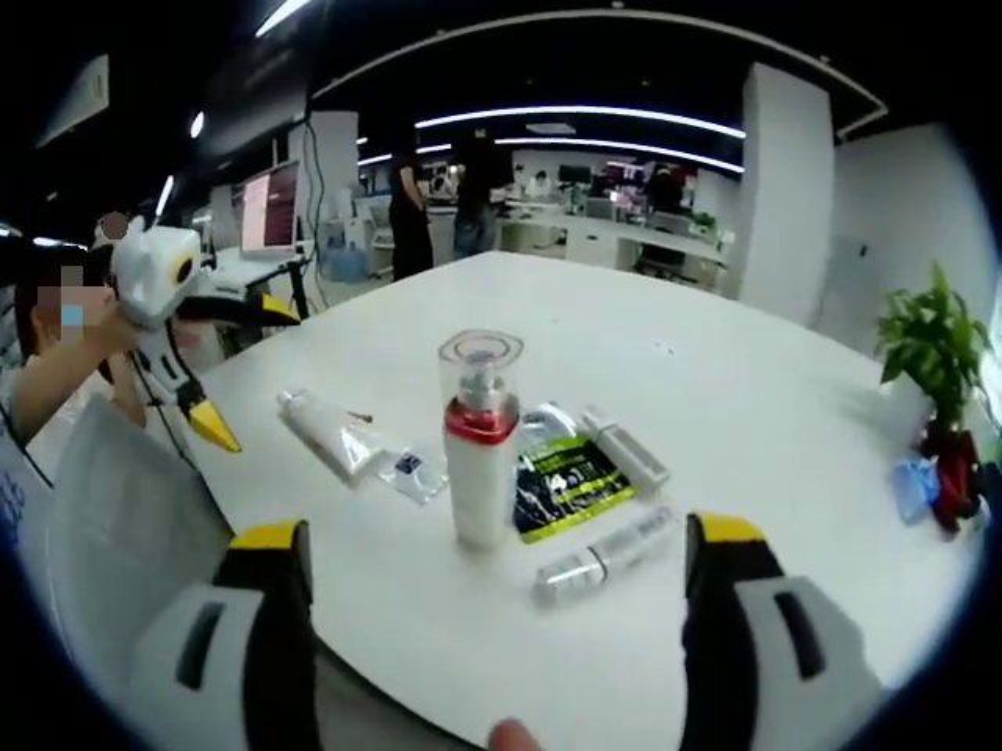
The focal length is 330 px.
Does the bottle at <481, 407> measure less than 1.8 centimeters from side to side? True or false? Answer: False.
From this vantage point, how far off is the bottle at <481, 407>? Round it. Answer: 0.17 meters.
